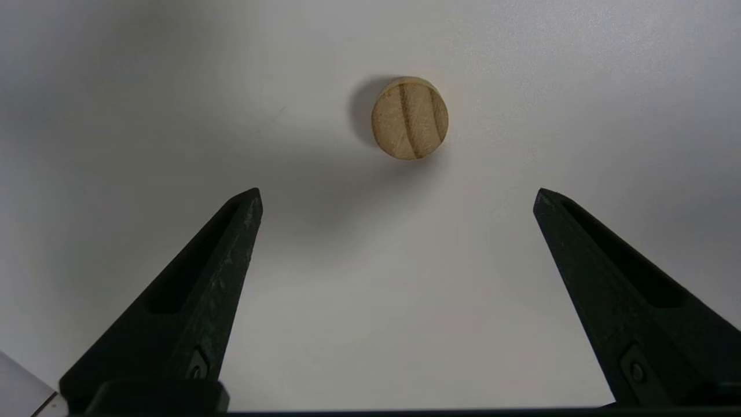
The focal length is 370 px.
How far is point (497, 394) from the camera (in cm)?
24.0
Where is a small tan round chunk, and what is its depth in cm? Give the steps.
Position in the image: (410, 110)
Edges: (410, 77), (410, 159)
Size in the image = 159 - 77 = 82 px
Real size ≈ 3.3 cm
Distance = focal length * real size / size in the image = 370 * 3.3 / 82 = 14.9 cm
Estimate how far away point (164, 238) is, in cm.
21.3
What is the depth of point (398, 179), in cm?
18.4
